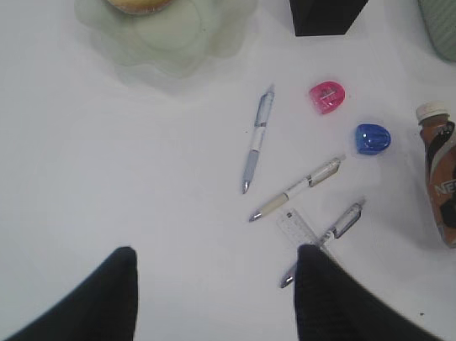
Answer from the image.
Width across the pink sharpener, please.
4cm
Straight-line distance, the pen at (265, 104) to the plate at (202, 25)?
14cm
